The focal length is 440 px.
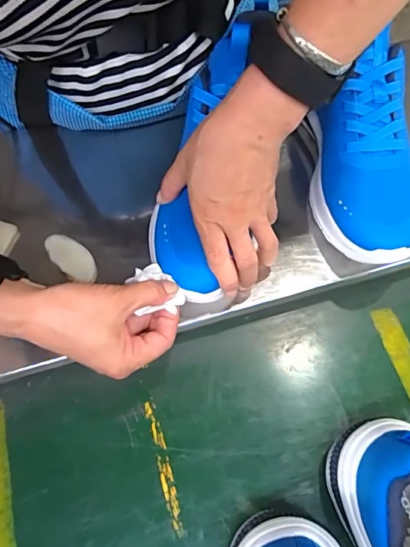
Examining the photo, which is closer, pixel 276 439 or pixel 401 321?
pixel 276 439

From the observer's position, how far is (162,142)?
47.9 cm

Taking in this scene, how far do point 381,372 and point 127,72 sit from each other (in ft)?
1.087

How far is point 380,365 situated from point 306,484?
11.7 cm

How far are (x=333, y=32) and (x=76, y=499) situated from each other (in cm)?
37.3

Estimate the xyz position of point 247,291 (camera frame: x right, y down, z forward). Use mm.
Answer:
(37, 16, 377)

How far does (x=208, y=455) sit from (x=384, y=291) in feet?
0.706

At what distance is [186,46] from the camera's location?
14.64 inches

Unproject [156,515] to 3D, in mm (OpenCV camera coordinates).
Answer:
(-37, 184, 333)

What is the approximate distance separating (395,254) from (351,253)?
0.111ft

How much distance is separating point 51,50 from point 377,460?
1.119ft

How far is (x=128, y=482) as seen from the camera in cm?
34.4

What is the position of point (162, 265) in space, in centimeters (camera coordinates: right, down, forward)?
(-3.5, -0.7, 35.6)

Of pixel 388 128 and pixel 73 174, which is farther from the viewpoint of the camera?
pixel 73 174

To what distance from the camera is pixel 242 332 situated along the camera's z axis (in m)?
0.391

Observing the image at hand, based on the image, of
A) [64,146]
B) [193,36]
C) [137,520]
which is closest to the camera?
[137,520]

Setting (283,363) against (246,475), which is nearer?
(246,475)

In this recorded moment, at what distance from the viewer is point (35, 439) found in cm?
36.1

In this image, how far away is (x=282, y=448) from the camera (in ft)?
1.149

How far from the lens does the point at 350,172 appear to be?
14.09 inches

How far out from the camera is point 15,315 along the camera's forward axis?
28.1cm

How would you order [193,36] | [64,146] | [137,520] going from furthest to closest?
[64,146] → [193,36] → [137,520]

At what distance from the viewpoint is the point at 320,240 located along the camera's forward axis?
39.6 cm
